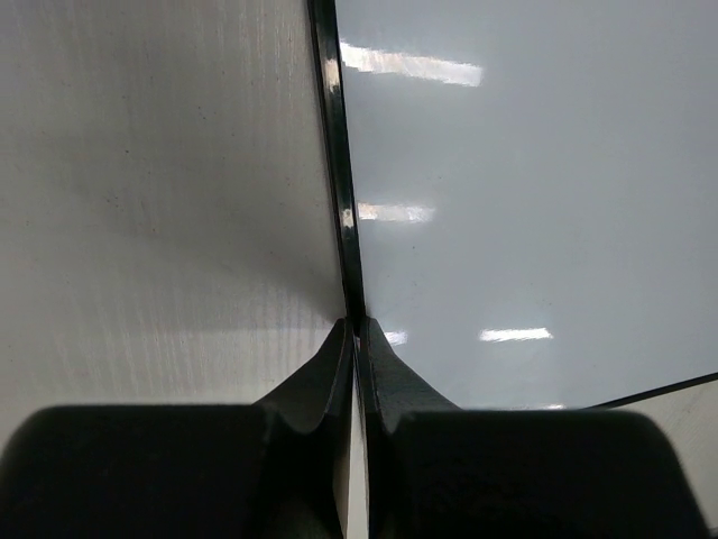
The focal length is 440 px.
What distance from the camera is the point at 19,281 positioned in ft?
0.391

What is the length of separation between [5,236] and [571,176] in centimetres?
16.3

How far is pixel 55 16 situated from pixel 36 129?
25 mm

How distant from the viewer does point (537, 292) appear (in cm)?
16.5

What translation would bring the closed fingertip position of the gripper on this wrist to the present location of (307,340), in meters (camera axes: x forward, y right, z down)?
(0.003, -0.017, 0.005)

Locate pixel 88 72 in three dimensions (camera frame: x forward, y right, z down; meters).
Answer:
(0.097, -0.061, -0.046)

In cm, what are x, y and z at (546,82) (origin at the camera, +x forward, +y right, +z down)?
(12.2, 5.2, -5.4)

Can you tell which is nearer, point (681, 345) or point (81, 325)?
point (81, 325)

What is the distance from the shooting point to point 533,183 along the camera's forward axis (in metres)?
0.139

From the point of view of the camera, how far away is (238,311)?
14.0cm

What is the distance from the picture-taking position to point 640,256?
0.547 ft

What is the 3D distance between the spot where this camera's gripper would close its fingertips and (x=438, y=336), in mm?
35

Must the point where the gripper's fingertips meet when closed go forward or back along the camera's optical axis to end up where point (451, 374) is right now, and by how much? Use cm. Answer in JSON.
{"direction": "forward", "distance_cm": 3.0}

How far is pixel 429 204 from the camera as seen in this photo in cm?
13.5

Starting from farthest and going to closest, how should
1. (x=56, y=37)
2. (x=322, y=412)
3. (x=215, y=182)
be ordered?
(x=215, y=182)
(x=56, y=37)
(x=322, y=412)

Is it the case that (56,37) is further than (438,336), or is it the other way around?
(438,336)

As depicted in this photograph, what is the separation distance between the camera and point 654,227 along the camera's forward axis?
160 millimetres

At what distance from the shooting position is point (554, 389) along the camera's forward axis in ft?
0.660

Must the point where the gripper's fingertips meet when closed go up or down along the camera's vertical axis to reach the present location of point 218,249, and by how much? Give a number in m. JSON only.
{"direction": "up", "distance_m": 0.025}

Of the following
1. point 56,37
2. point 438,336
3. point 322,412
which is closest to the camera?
point 322,412

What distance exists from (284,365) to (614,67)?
5.47 inches

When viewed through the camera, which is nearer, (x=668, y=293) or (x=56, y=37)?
(x=56, y=37)

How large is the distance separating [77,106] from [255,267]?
59mm

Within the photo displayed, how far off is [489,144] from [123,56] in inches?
3.79

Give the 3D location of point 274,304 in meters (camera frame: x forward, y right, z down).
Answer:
(0.142, -0.028, 0.009)

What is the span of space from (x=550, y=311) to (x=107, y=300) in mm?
155

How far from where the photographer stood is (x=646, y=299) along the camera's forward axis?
0.181 meters
